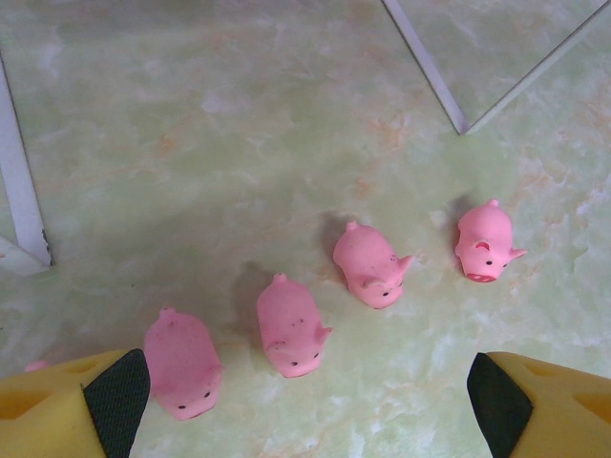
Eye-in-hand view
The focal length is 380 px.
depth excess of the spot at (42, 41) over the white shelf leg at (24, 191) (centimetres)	3.3
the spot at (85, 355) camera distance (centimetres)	17.5
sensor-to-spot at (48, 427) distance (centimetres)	6.2
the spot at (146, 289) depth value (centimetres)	19.1
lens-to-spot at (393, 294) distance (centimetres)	20.0
